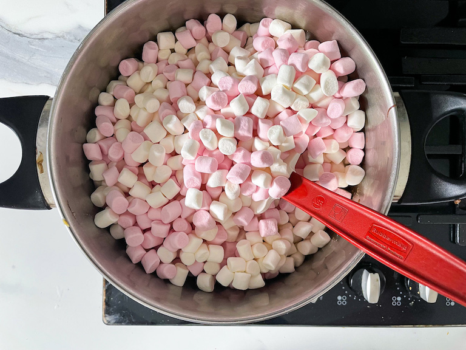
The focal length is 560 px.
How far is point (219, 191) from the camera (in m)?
0.510
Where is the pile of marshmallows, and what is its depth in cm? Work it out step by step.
Location: (224, 150)
Edge pixels: (127, 247), (333, 41)
Size in pixels = sqrt((333 - 127)^2 + (247 - 41)^2) = 291 px
Actual size: about 26.7 cm
Depth = focal length * actual size / size in pixels = 560 * 26.7 / 291 = 51.4 cm
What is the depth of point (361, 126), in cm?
51.3
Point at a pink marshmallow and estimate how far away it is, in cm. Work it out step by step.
Location: (353, 88)
Edge pixels: (340, 93), (365, 83)
Size in pixels = sqrt((365 - 340)^2 + (93 - 83)^2) = 27 px
Actual size: about 2.5 cm
Depth = focal length * actual size / size in pixels = 560 * 2.5 / 27 = 51.9 cm
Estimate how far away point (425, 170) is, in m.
0.484
